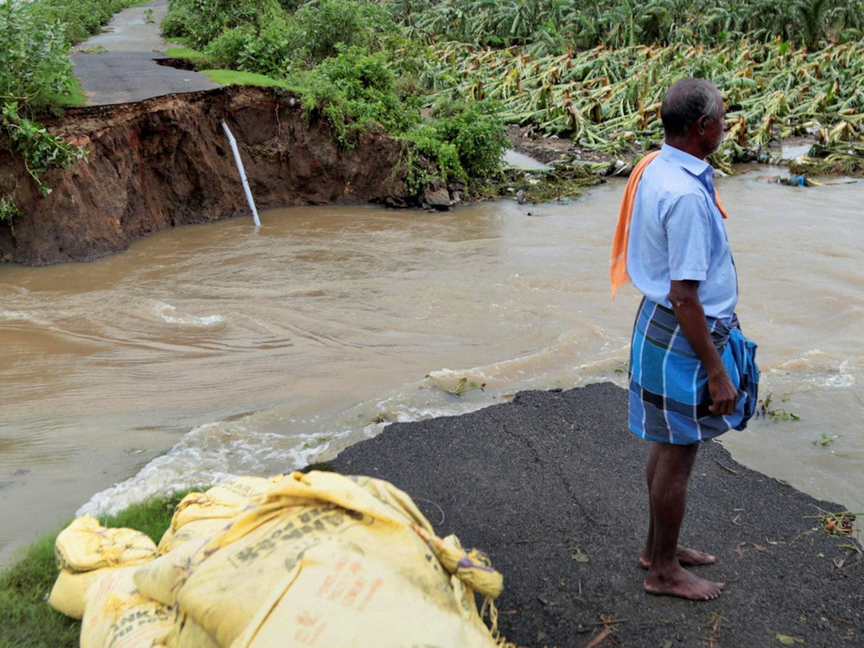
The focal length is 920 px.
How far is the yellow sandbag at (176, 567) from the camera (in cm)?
243.9
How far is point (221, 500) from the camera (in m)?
3.11
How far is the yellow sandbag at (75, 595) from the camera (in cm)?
319.3
